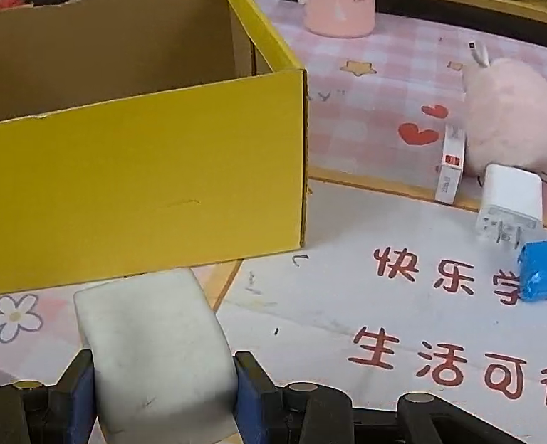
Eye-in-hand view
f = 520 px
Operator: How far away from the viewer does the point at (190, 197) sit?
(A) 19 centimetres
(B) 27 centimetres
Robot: B
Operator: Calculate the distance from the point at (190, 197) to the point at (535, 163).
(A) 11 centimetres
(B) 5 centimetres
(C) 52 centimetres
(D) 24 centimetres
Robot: D
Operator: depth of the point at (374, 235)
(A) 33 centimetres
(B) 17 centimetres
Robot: A
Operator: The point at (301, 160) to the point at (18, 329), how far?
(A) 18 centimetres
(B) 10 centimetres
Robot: A
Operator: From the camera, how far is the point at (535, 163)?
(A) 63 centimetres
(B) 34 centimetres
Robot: B
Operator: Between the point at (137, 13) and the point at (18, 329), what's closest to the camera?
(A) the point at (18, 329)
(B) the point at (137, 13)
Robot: A
